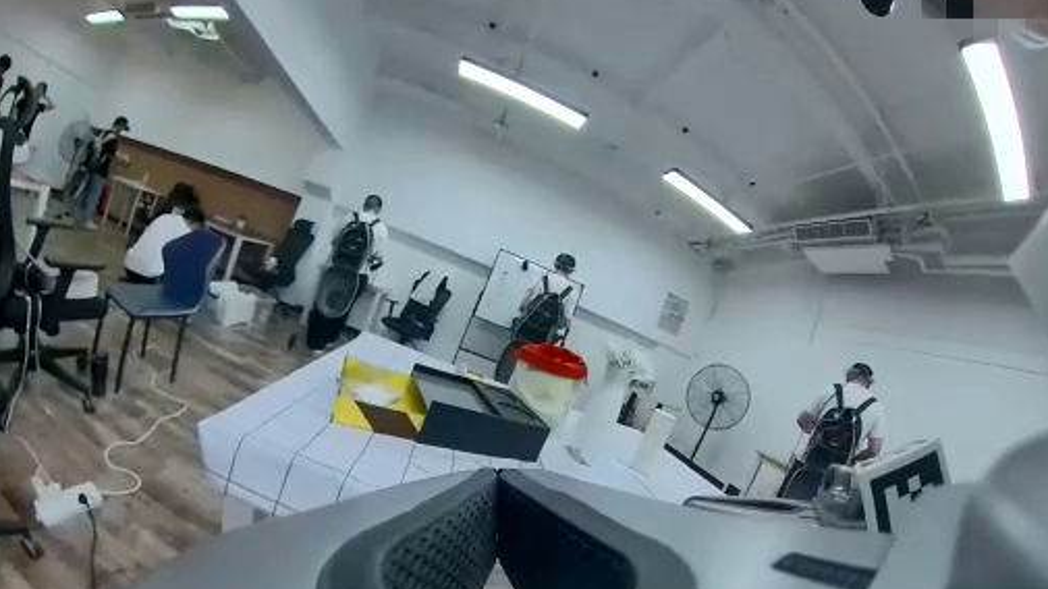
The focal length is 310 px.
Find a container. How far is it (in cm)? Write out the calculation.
Location: (548, 374)
Edge pixels: (515, 361), (575, 397)
Size in pixels = √((575 − 515)² + (397 − 361)²) = 70 px
True size ≈ 17.7 cm
Depth = focal length × true size / size in pixels = 310 × 17.7 / 70 = 78.4 cm
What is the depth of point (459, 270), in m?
3.88
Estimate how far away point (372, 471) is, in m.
0.37
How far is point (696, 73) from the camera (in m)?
1.98
